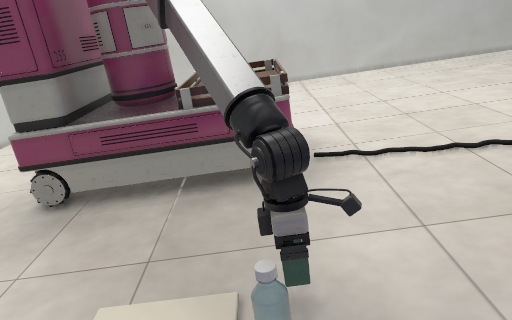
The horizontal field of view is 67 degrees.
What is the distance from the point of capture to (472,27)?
9.322 feet

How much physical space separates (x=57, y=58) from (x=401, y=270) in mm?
1092

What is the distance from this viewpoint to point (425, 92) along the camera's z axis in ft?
6.536

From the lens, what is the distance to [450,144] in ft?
3.983

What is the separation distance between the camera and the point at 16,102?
1.137 metres

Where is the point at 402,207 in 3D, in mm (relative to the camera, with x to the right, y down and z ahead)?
(345, 112, 916)

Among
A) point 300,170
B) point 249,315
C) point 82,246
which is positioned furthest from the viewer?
point 82,246

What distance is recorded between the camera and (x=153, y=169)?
3.903 ft

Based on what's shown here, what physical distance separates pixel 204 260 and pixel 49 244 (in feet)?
1.496

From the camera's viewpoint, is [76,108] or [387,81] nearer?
[76,108]

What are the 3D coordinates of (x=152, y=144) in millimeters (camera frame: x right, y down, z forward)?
(-310, -46, 1163)

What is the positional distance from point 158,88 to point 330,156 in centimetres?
61.6

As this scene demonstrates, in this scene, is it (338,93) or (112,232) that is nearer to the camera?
(112,232)

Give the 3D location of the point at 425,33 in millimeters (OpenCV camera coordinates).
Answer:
(1244, -929, 2851)

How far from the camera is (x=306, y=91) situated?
250.0 cm

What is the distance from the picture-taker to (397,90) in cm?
213.4

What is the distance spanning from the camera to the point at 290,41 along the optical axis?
112.54 inches

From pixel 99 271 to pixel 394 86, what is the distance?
1.928 m

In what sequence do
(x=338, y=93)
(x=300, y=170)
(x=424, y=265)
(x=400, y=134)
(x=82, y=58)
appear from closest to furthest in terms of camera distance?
(x=300, y=170) → (x=424, y=265) → (x=82, y=58) → (x=400, y=134) → (x=338, y=93)

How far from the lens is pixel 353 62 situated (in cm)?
291.4

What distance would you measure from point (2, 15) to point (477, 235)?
4.209ft

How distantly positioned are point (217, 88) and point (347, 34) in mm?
2454

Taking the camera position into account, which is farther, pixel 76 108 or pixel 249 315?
pixel 76 108
